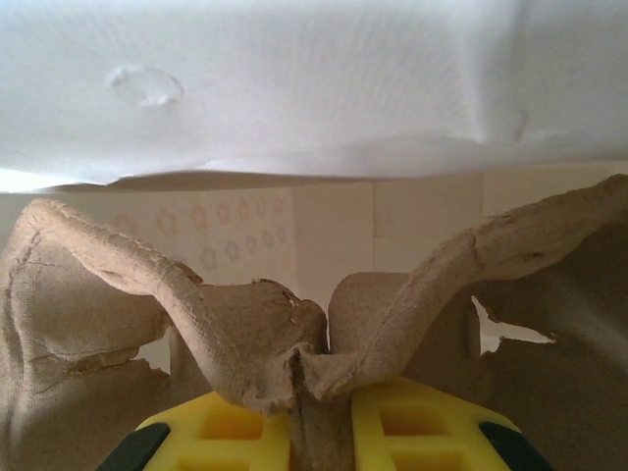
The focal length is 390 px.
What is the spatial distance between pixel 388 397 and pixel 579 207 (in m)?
0.052

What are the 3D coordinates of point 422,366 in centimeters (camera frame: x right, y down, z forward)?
(2.8, 3.2, 9.8)

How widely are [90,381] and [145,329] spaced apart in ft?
0.074

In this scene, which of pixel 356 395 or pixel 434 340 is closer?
pixel 356 395

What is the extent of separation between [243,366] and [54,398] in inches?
3.06

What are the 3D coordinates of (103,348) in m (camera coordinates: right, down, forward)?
(-0.061, 0.032, 0.112)

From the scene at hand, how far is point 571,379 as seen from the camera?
0.106m

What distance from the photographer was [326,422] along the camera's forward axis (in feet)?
0.223

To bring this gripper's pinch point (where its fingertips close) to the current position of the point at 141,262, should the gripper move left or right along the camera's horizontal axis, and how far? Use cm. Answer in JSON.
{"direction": "left", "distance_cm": 3.6}

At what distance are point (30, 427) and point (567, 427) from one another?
151mm

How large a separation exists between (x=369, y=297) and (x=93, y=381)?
8.7cm

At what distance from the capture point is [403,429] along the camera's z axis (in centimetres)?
7.1

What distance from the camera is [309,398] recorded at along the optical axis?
0.069 meters

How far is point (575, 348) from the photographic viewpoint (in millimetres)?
106

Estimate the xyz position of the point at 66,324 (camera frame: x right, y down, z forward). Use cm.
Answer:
(-7.0, 2.4, 10.9)

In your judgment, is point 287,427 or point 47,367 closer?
point 287,427

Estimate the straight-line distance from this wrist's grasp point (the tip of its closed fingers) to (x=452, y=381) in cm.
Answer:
3.8

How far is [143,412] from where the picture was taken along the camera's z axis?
4.78 inches

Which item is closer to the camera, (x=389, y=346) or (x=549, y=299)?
(x=389, y=346)

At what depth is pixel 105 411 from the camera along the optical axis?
117mm

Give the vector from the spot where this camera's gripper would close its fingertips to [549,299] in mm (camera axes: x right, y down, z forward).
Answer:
(62, -18, 10)

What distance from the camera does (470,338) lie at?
0.104 metres

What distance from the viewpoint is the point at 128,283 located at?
0.081 m

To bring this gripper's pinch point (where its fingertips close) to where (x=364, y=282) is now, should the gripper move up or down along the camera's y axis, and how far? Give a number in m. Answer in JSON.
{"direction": "up", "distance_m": 0.024}

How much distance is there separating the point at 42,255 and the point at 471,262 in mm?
106
